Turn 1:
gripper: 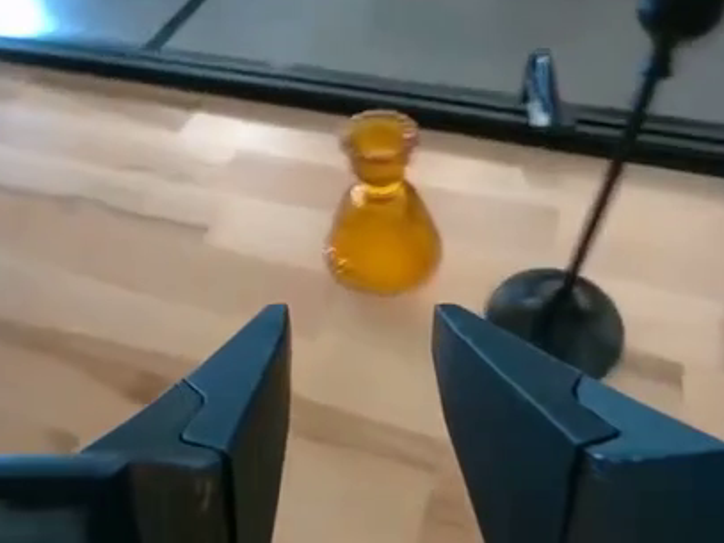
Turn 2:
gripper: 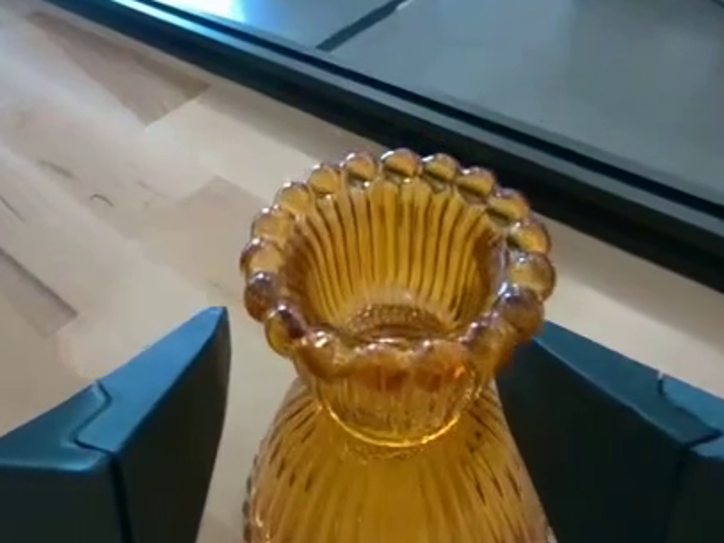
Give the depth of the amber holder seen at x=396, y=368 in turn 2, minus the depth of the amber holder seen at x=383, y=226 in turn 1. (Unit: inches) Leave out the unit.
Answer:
-9.9
